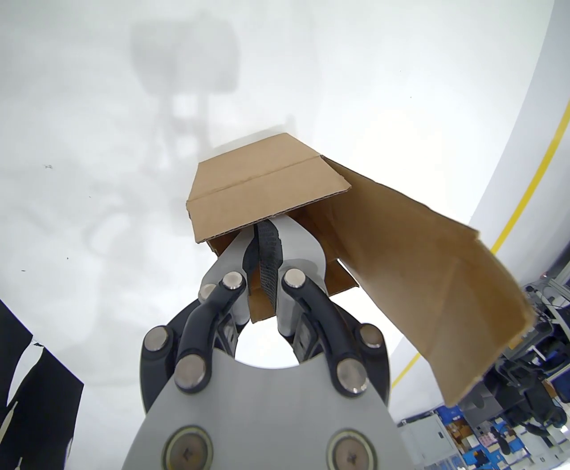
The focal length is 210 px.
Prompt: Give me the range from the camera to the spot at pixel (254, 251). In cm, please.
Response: 11.2

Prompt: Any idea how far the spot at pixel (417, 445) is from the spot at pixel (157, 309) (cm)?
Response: 627.0

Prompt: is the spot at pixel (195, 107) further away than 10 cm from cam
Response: Yes.

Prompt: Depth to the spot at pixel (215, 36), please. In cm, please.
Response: 14.3

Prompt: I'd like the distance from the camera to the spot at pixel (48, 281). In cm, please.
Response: 21.6

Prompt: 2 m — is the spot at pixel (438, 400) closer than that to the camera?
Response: No.

